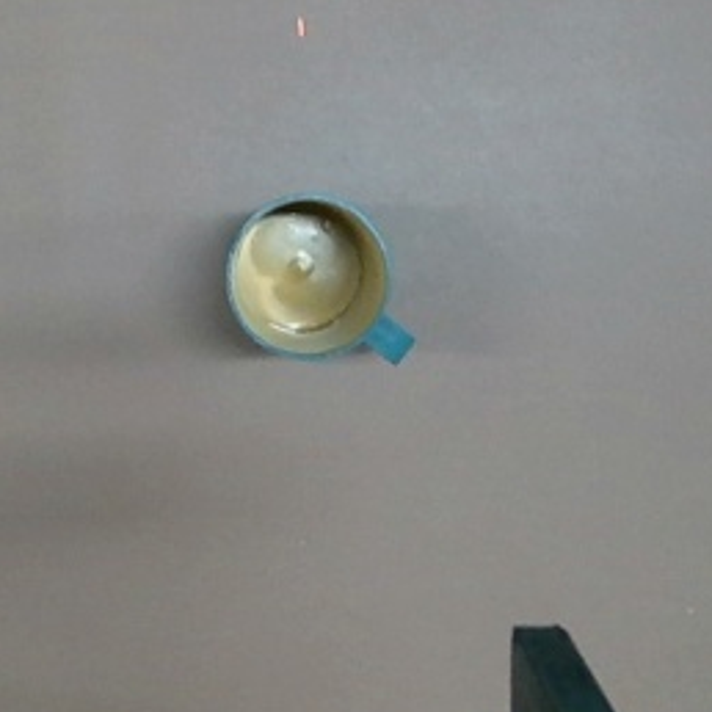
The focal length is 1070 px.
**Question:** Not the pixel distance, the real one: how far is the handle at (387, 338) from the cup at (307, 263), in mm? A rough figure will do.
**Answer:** Approx. 64 mm

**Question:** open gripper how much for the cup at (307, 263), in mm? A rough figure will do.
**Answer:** Approx. 92 mm

